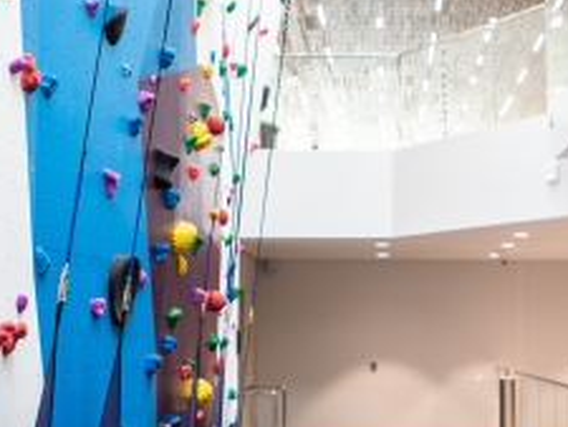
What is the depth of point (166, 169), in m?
5.215
